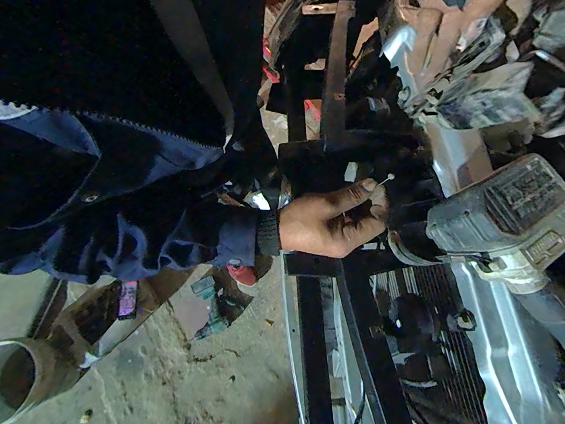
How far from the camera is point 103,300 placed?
126.1 cm

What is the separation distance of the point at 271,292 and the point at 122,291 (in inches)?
24.03

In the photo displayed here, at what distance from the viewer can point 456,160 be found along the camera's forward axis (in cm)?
38.3

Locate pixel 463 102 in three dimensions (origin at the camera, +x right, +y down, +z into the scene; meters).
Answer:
(0.151, -0.091, 0.230)

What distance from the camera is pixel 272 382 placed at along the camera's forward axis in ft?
3.761

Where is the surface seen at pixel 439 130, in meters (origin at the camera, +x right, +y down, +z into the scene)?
(0.225, -0.117, 0.398)

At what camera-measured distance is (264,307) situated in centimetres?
124.0

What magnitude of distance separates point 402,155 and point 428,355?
0.954 feet

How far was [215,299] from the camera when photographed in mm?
1206

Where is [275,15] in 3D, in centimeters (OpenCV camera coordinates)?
(-1.4, -40.9, 57.6)

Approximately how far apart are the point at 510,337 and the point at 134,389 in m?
1.321

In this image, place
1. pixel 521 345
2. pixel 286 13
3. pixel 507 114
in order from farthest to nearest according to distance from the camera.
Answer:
pixel 286 13 → pixel 521 345 → pixel 507 114

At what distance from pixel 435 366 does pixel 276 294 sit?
938mm

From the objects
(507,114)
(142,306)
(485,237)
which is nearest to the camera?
(507,114)

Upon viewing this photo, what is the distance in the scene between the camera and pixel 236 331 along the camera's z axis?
120.6cm

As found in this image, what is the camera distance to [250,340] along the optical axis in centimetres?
120.2

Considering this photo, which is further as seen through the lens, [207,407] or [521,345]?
[207,407]

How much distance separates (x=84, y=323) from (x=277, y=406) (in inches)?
32.92

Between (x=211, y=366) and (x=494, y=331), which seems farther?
(x=211, y=366)

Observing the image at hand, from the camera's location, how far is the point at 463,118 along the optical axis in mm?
246

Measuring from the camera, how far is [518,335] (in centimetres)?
30.6

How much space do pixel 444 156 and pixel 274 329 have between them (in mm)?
1048

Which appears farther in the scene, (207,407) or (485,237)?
(207,407)
